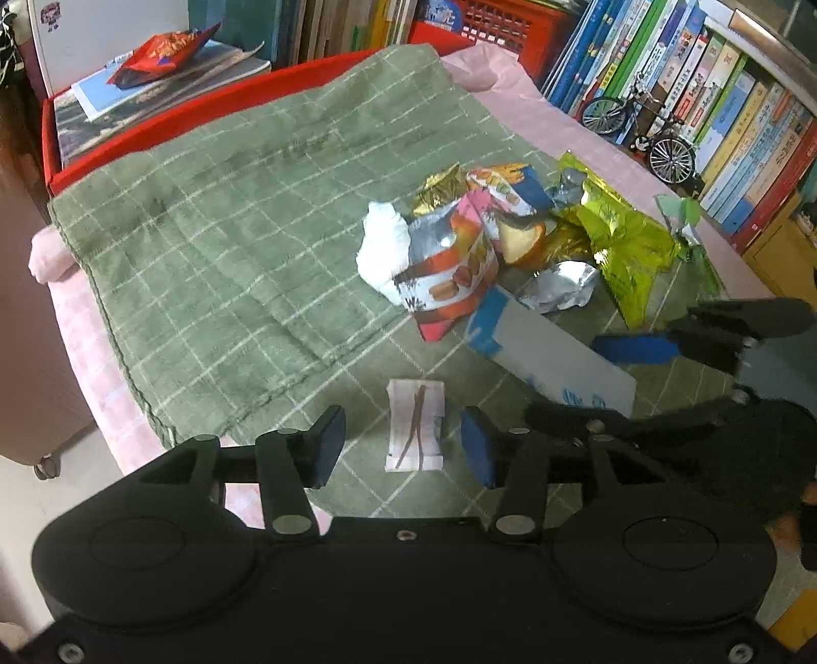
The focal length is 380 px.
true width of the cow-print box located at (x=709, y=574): No cow-print box in this image
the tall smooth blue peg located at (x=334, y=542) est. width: Not in the image
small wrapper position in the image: (x=414, y=424)
